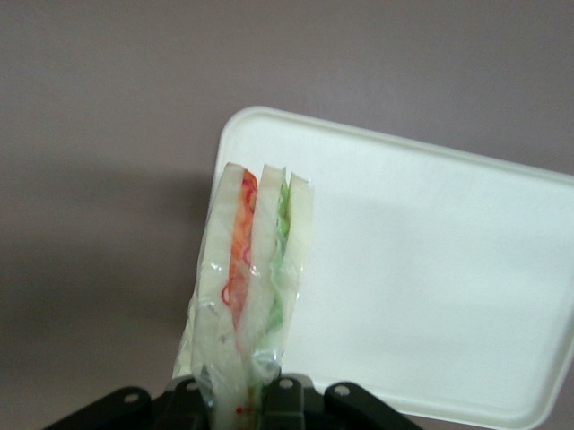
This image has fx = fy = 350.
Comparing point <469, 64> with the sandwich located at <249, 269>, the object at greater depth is point <469, 64>.
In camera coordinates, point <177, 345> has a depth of thirty-four centimetres.
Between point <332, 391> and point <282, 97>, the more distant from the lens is point <282, 97>.
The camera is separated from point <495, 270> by thirty-four centimetres.
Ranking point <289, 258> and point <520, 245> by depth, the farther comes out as point <520, 245>.
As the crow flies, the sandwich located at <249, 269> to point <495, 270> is thirty centimetres.
